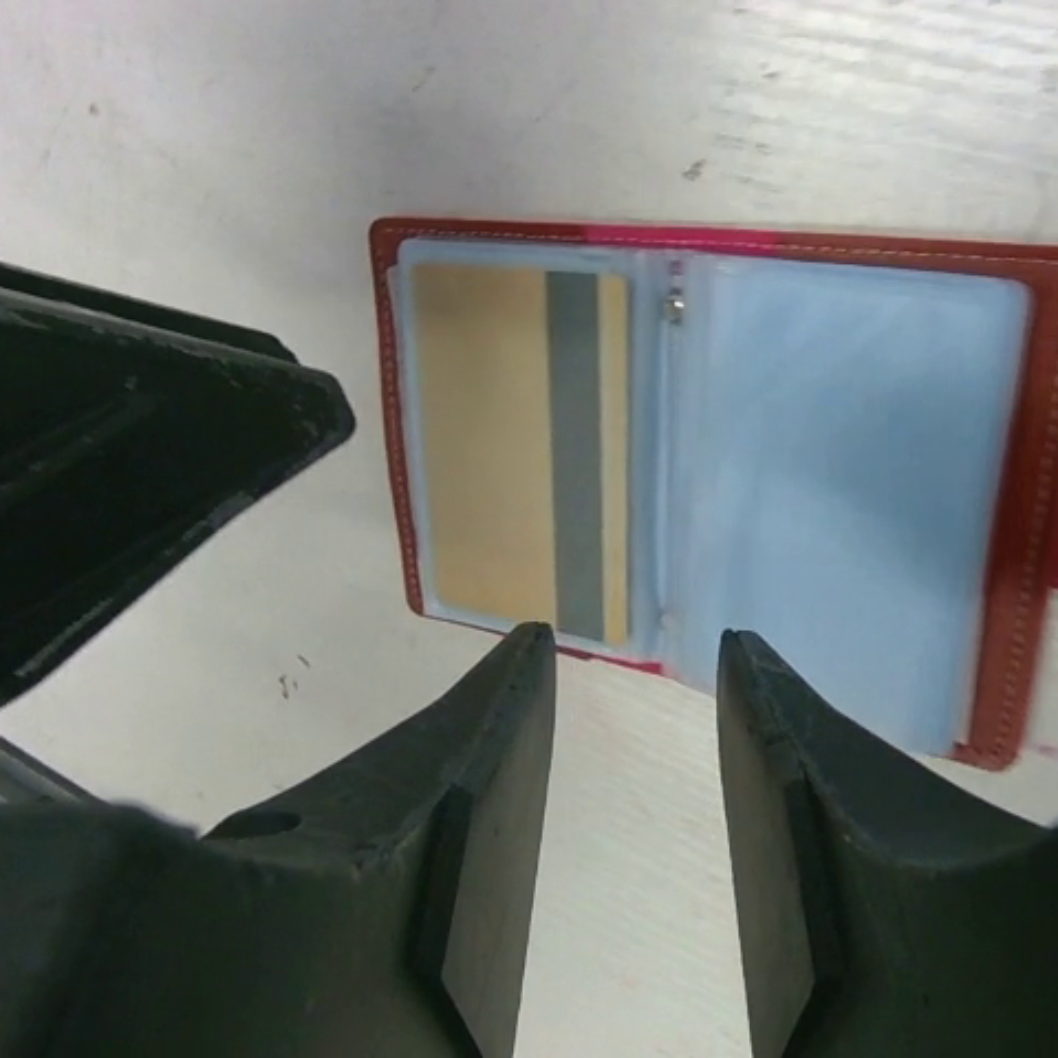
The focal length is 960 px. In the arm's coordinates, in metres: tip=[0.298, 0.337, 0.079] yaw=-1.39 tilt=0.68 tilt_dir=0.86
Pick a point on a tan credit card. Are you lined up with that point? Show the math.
Tan credit card: pixel (519, 329)
Going straight down, the gripper lands at: (777, 514)
Gap right in the image: about -0.065 m
Gap up in the image: about 0.034 m
Image right, in the arm's axes = (cos(yaw), sin(yaw)) = (cos(-1.39), sin(-1.39)) = (0.180, -0.984)
Image up, in the arm's axes = (-sin(yaw), cos(yaw)) = (0.984, 0.180)
Move = gap right * image right + gap up * image up = -0.065 * (0.180, -0.984) + 0.034 * (0.984, 0.180) = (0.022, 0.070) m
Target = tip + move = (0.298, 0.337) + (0.022, 0.070) = (0.320, 0.407) m
Length of the move = sqrt(0.022^2 + 0.070^2) = 0.073 m
Lined up (within 0.02 m)? 0.073 >= 0.02, so no
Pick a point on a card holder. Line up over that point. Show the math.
Card holder: pixel (732, 424)
Going straight down, the gripper lands at: (777, 514)
Gap right in the image: about -0.011 m
Gap up in the image: about 0.018 m
Image right, in the arm's axes = (cos(yaw), sin(yaw)) = (cos(-1.39), sin(-1.39)) = (0.180, -0.984)
Image up, in the arm's axes = (-sin(yaw), cos(yaw)) = (0.984, 0.180)
Move = gap right * image right + gap up * image up = -0.011 * (0.180, -0.984) + 0.018 * (0.984, 0.180) = (0.016, 0.014) m
Target = tip + move = (0.298, 0.337) + (0.016, 0.014) = (0.314, 0.351) m
Length of the move = sqrt(0.016^2 + 0.014^2) = 0.021 m
Already lined up (within 0.02 m)? 0.021 >= 0.02, so no
